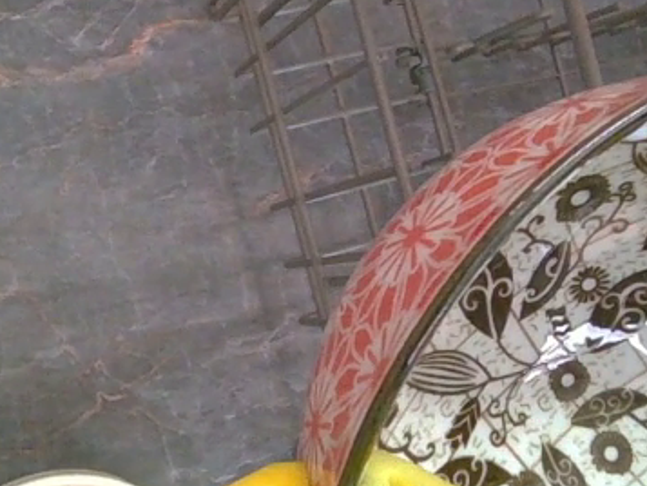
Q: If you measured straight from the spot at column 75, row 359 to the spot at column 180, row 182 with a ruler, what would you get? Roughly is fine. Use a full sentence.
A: The actual distance between the spot at column 75, row 359 and the spot at column 180, row 182 is close to 103 mm.
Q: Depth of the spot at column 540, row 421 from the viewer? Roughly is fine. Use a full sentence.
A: Judging by eye, the spot at column 540, row 421 is 147 mm from the camera.
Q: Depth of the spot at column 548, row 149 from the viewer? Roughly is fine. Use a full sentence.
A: In this image, the depth of the spot at column 548, row 149 is roughly 75 mm.
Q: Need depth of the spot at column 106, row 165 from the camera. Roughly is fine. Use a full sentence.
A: Judging by eye, the spot at column 106, row 165 is 358 mm from the camera.
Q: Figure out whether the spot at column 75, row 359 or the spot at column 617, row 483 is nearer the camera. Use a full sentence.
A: In the comparison between the spot at column 617, row 483 and the spot at column 75, row 359, the closer to the camera is the spot at column 617, row 483.
